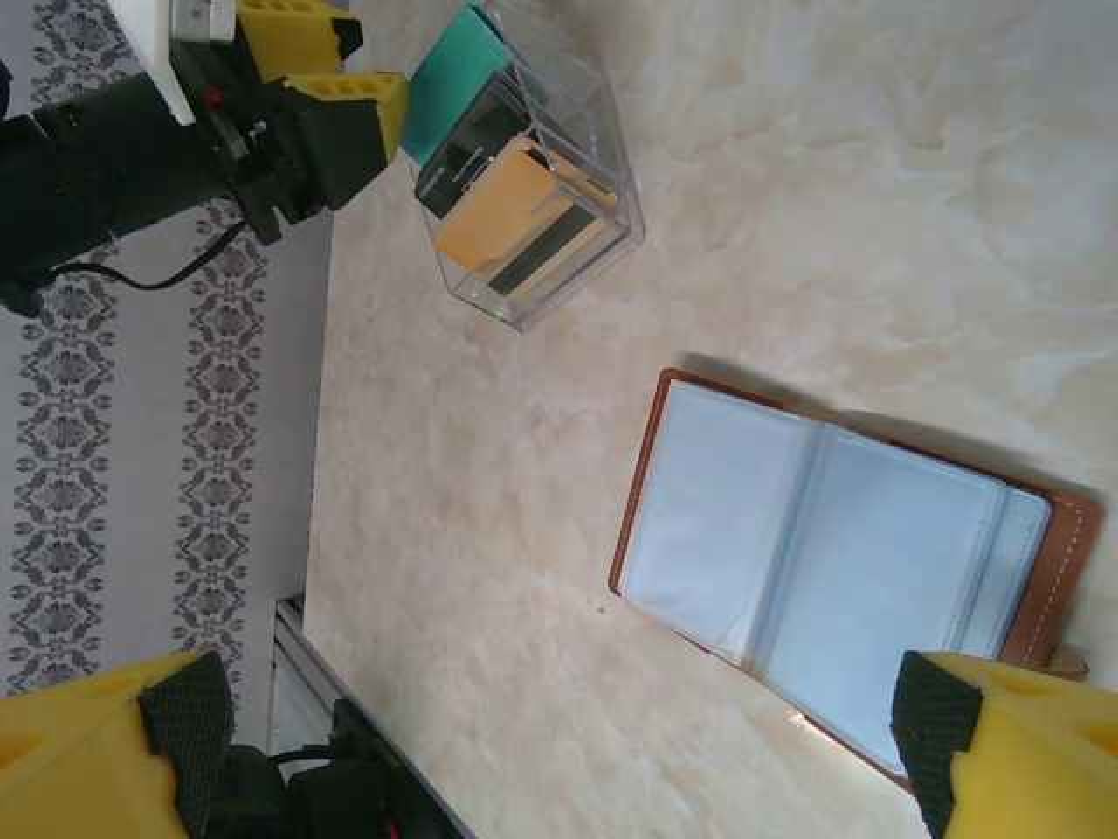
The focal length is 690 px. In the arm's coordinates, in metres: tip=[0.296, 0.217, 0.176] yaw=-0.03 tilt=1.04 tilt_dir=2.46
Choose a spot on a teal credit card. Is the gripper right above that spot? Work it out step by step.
Teal credit card: pixel (472, 51)
Going straight down, the gripper lands at: (1021, 587)
Error right in the picture ~ -0.189 m
Error up in the picture ~ 0.232 m
Picture right, in the arm's axes = (cos(yaw), sin(yaw)) = (cos(-0.03), sin(-0.03)) = (1.000, -0.030)
Picture up, in the arm's axes = (-sin(yaw), cos(yaw)) = (0.030, 1.000)
Move = error right * picture right + error up * picture up = -0.189 * (1.000, -0.030) + 0.232 * (0.030, 1.000) = (-0.182, 0.238) m
Target = tip + move = (0.296, 0.217) + (-0.182, 0.238) = (0.114, 0.455) m
Length of the move = sqrt((-0.182)**2 + 0.238**2) = 0.300 m
Lined up (within 0.02 m)? 0.300 >= 0.02, so no
